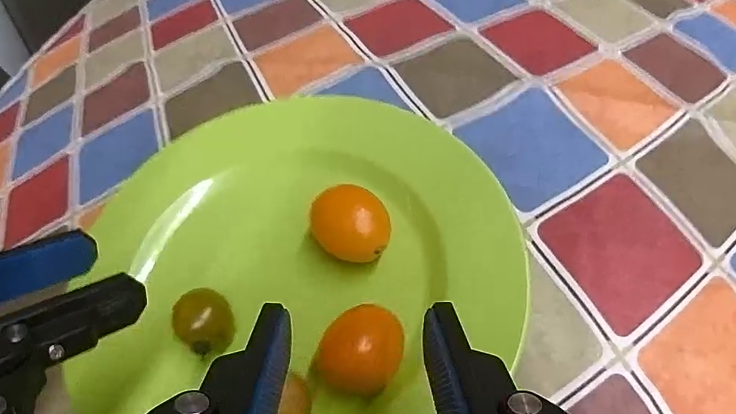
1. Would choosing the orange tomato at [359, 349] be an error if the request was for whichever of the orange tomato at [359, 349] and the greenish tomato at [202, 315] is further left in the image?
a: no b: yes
b
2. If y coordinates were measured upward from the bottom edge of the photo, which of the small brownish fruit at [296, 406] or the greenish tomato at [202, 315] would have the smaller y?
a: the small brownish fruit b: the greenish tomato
a
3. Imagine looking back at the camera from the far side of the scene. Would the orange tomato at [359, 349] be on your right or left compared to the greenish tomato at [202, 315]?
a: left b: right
a
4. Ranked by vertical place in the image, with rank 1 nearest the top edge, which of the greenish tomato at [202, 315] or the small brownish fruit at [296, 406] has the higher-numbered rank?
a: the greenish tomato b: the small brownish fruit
b
